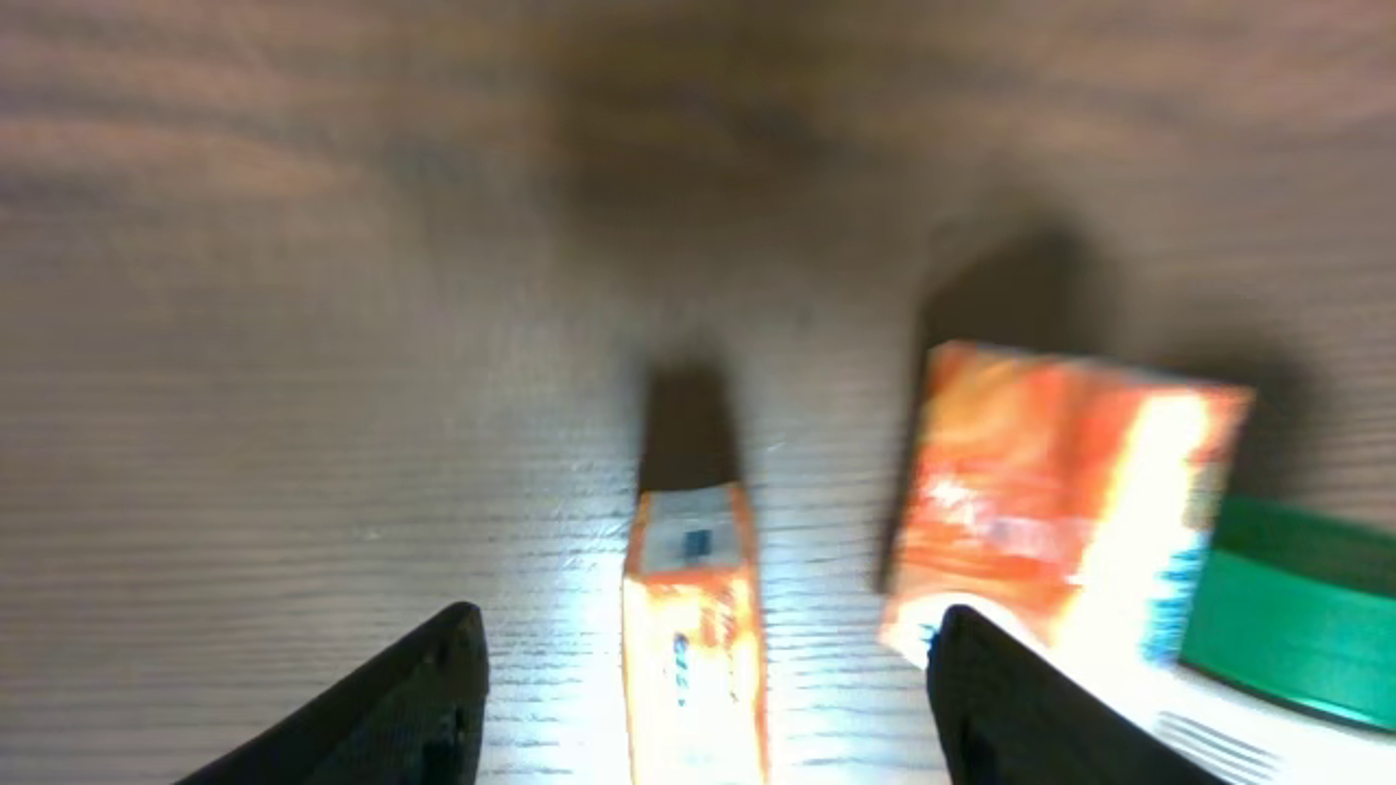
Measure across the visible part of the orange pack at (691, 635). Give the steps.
Physical span ≈ 2.4 cm
Edge pixels: (625, 637), (763, 633)
Span in the image = √((763 − 625)² + (637 − 633)²) = 138 px
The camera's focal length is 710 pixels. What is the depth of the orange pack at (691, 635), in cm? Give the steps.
Distance = focal length × physical span / span in the image = 710 × 2.4 / 138 = 12.3 cm
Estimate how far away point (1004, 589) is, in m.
0.14
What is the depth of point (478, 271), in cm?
16.2
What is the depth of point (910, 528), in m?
0.16
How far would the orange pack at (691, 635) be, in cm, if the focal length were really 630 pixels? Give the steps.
Distance = focal length × physical span / span in the image = 630 × 2.4 / 138 = 11.0 cm
